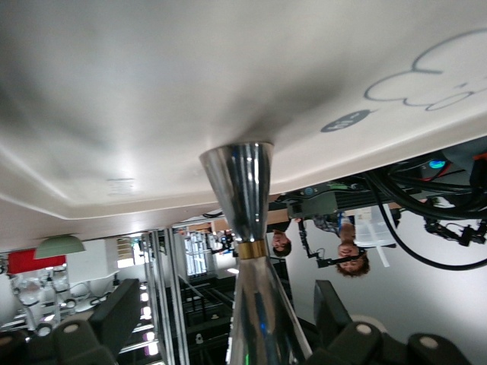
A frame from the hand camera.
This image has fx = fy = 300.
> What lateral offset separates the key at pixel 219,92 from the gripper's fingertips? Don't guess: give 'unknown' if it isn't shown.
unknown
> Give the lateral move that would center the gripper on the jigger at pixel 241,183. Don't guess: give 'unknown' if it isn't shown.
Estimate: 8mm to the right.
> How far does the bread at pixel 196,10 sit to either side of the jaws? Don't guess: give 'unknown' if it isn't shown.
unknown
